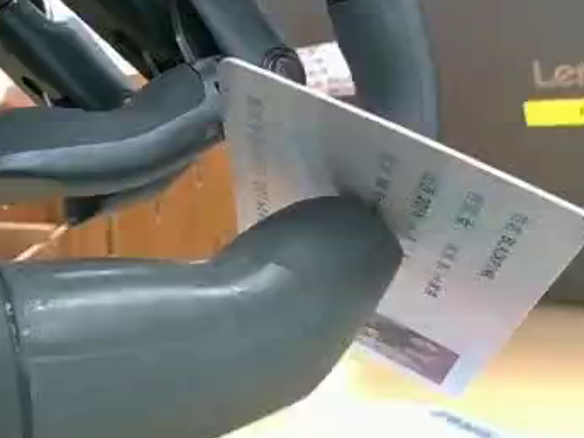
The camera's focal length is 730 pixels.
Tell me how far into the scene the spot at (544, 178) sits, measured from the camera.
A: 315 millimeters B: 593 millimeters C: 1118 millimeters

A

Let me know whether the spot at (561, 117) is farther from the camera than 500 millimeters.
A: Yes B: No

B

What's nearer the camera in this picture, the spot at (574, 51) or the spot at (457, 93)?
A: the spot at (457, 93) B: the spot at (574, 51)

B

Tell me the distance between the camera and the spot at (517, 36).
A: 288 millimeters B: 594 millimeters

A

